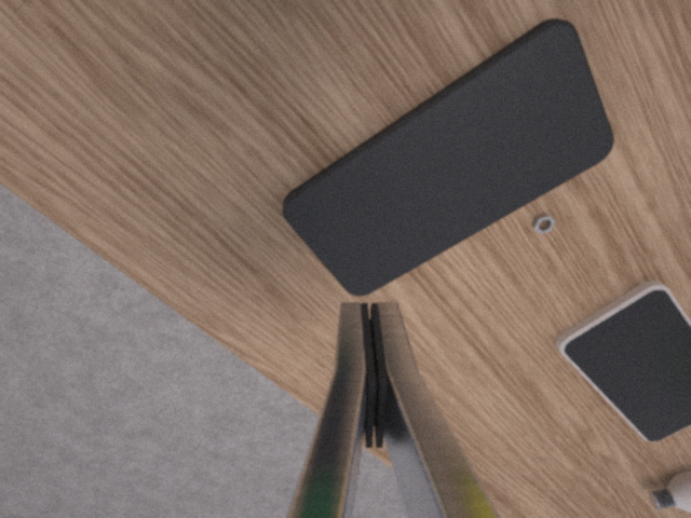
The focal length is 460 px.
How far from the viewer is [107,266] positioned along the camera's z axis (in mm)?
1124

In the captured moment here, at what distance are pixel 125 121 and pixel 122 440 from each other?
1.541 metres

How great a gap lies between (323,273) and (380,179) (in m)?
0.066

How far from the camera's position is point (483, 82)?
0.201 meters

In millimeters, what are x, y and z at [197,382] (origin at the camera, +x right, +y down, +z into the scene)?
(-434, 361, 1353)

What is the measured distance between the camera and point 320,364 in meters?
0.296

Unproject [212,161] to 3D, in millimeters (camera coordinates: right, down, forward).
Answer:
(-63, -46, 220)

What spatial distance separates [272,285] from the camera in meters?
0.261

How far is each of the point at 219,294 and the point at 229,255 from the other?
0.089ft

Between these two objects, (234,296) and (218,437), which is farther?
(218,437)

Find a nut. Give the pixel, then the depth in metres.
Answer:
(544, 227), 0.249 metres

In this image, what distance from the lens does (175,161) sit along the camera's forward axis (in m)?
0.219

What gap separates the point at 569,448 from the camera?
36.1cm

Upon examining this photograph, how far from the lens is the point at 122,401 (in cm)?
137.7

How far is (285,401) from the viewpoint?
1.421 m

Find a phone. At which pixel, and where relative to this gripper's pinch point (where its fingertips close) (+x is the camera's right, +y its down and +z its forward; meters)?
[456, 161], offset (0.045, -0.069, 0.075)

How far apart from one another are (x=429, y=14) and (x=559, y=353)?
0.225 metres

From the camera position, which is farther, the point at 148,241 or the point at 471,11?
the point at 148,241

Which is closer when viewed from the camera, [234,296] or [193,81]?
[193,81]

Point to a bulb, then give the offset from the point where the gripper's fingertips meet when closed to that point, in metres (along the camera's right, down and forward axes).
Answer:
(674, 493), offset (0.258, 0.167, 0.229)
